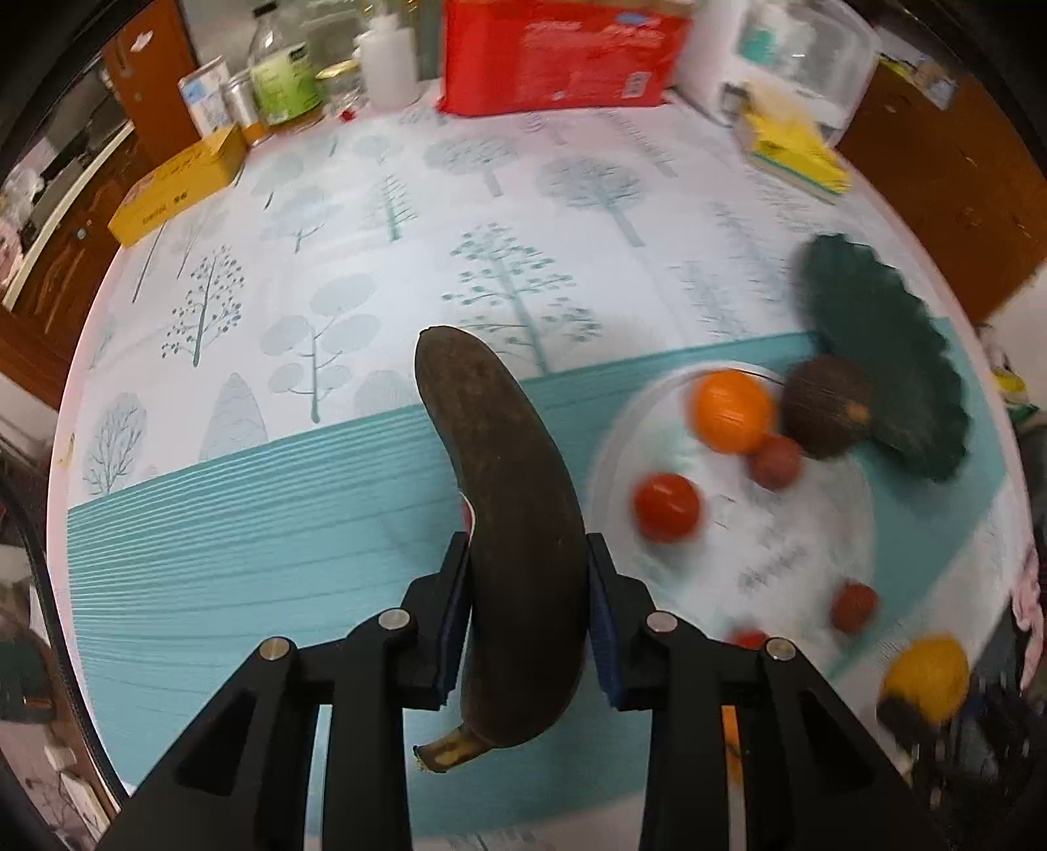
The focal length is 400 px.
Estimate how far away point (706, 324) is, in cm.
22.8
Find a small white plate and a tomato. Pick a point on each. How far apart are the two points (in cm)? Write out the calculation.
Small white plate: pixel (765, 562), depth ≈ 17.9 cm
Tomato: pixel (667, 503), depth ≈ 16.2 cm
Difference across the image ≈ 7.8 cm
Depth difference = 17.9 - 16.2 = 1.7 cm
Total distance = √(difference across the image² + depth difference²) = √(7.8² + 1.7²) = 8.0 cm
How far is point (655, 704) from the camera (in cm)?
6.1
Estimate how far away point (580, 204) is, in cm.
26.1
